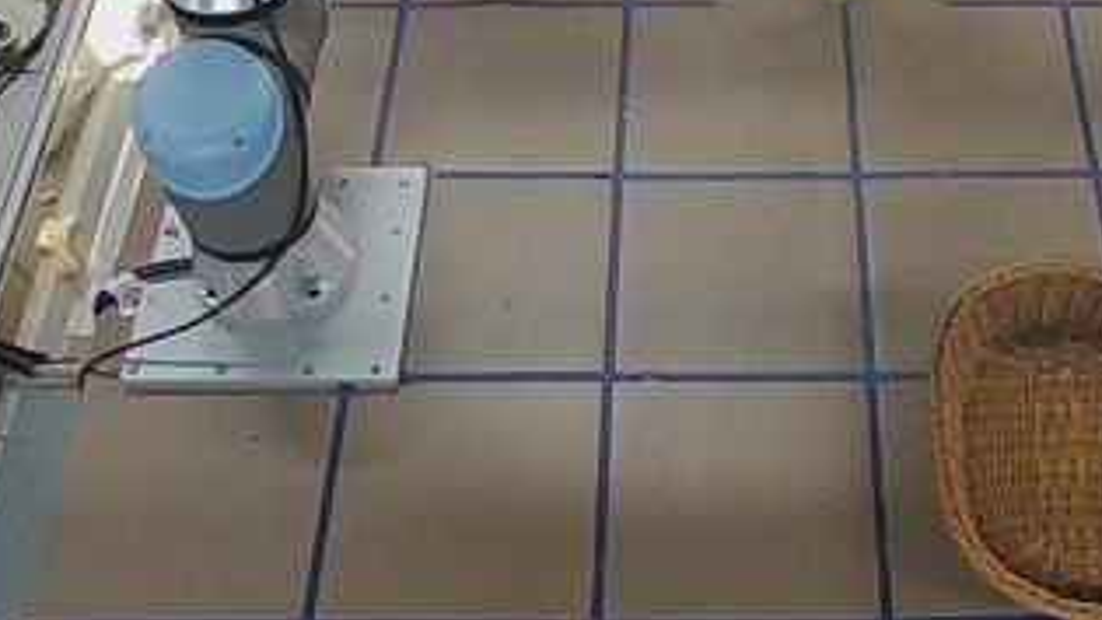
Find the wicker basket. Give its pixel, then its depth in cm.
(1082, 422), 113.6 cm
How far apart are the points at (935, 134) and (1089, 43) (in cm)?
21.9
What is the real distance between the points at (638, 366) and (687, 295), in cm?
9.2
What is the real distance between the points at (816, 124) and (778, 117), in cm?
4.1
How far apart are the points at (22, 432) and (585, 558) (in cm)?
143.2
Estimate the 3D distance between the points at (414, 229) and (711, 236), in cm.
28.9
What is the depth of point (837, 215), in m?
1.27
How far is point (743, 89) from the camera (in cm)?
135.9
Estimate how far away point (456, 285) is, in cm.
123.6
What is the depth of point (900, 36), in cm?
139.7
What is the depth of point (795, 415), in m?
1.16
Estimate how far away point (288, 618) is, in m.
1.07
